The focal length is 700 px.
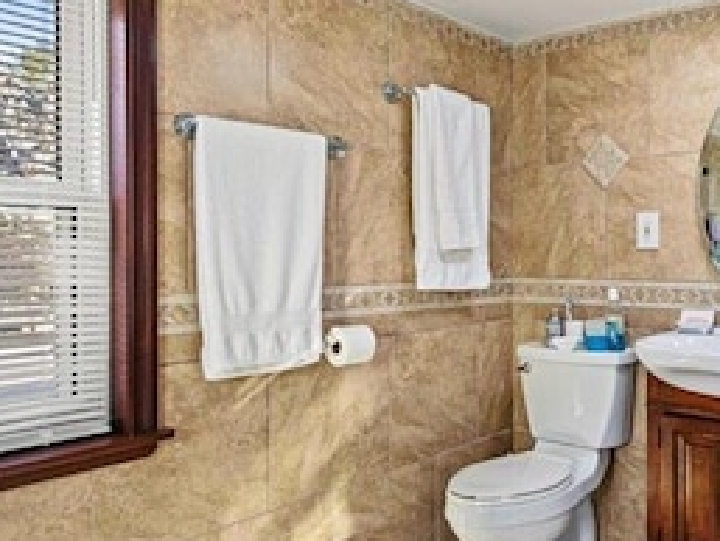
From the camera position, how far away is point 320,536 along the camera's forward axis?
237 centimetres

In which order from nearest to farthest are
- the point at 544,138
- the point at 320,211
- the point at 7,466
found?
the point at 7,466 → the point at 320,211 → the point at 544,138

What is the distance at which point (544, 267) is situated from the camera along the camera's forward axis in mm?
2826

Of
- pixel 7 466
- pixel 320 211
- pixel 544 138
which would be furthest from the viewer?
pixel 544 138

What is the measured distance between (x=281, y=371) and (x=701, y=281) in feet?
4.76

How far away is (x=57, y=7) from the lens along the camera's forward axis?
1976 mm

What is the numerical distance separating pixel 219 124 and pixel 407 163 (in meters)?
0.76

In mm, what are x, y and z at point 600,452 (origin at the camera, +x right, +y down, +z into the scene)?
(883, 667, 2426)

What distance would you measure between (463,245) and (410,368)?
19.5 inches

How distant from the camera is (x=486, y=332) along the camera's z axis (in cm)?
285

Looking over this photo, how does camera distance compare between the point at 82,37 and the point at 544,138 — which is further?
the point at 544,138

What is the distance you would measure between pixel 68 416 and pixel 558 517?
56.5 inches

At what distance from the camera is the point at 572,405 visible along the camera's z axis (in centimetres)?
245

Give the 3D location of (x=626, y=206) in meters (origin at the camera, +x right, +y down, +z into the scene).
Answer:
(1.03, -0.25, 2.53)

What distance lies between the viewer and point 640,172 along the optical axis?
2.48m

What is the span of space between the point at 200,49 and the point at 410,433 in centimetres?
144

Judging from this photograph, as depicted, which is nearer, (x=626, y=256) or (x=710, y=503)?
(x=710, y=503)

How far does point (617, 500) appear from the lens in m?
2.55

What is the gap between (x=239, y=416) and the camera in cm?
220

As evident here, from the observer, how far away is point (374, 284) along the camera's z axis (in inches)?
99.0

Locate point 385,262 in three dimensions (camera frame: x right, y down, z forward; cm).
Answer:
(12, -3, 255)

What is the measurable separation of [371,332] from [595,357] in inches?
30.8

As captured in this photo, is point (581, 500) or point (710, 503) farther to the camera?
point (581, 500)
